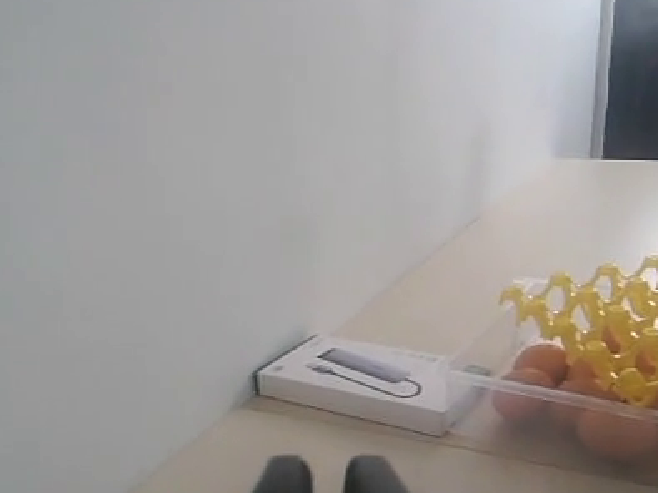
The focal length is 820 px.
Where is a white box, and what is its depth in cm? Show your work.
Position in the image: (393, 387)
Edge pixels: (278, 358), (468, 403)
Size in pixels = √((468 - 278)² + (403 - 358)²) = 195 px
Physical size ≈ 16.2 cm
Distance = focal length · physical size / size in pixels = 820 · 16.2 / 195 = 68.1 cm
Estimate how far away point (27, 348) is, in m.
0.45
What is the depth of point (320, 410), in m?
0.65
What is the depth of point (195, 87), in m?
0.53
